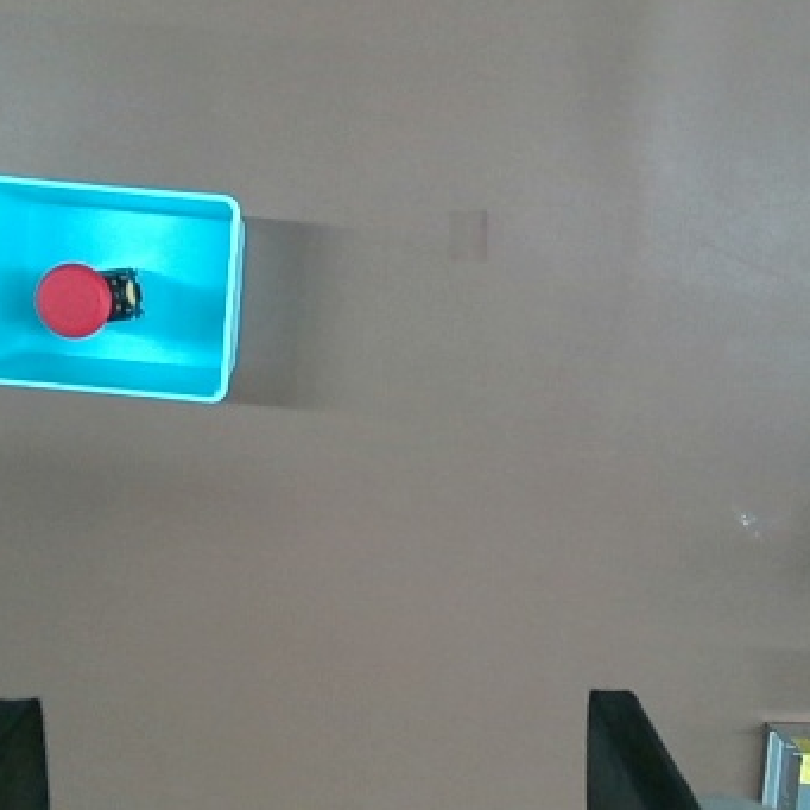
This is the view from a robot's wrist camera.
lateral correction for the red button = left
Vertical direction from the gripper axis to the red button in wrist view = up
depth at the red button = 477 millimetres
